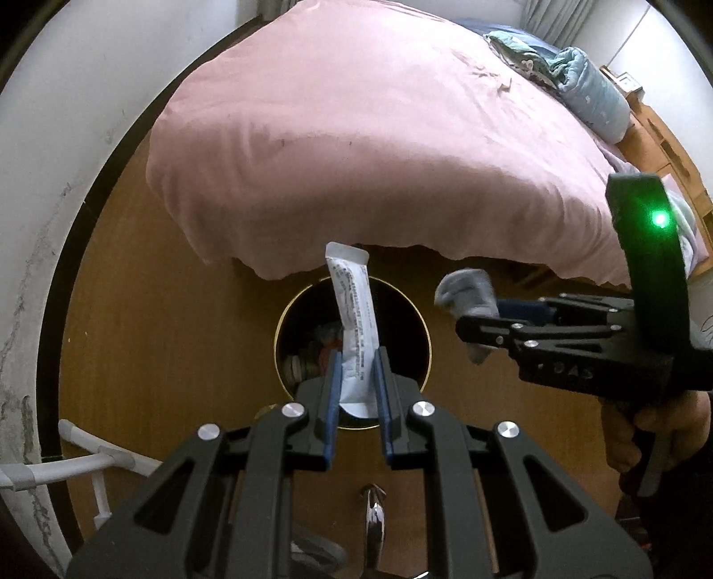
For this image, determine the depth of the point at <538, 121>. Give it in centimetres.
Roughly 64.5 centimetres.
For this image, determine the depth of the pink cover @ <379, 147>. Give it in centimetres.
Roughly 31.1 centimetres.
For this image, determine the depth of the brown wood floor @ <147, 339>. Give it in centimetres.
Roughly 53.0 centimetres.
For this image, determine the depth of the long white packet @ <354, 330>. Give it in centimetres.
Roughly 14.1 centimetres.
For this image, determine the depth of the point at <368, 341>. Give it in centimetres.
Roughly 13.8 centimetres.
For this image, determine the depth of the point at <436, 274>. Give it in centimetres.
Roughly 78.6 centimetres.
